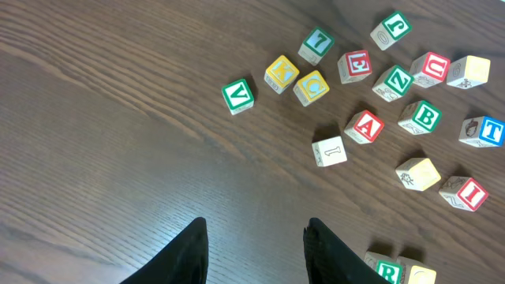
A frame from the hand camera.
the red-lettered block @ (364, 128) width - 3.4cm
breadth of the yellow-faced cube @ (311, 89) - 3.6cm
